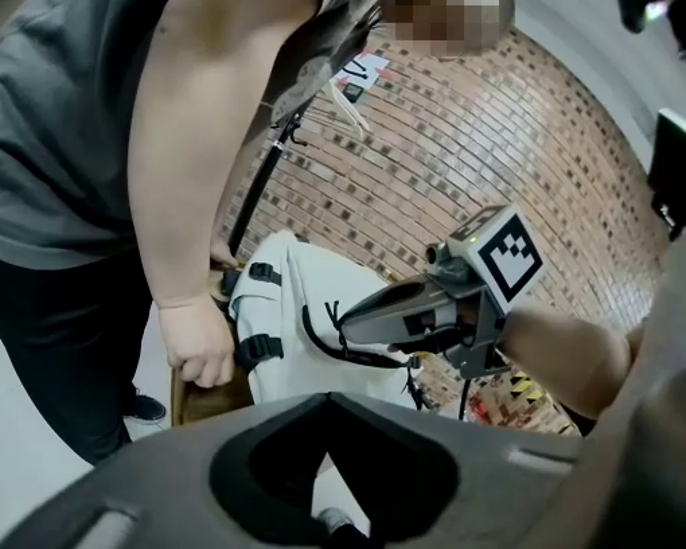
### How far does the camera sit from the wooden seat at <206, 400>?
30.7 centimetres

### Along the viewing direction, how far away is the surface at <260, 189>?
69.5 centimetres

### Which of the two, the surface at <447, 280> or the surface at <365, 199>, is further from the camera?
the surface at <365, 199>

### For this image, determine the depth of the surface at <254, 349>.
23.1 centimetres

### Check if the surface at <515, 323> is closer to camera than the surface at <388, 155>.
yes

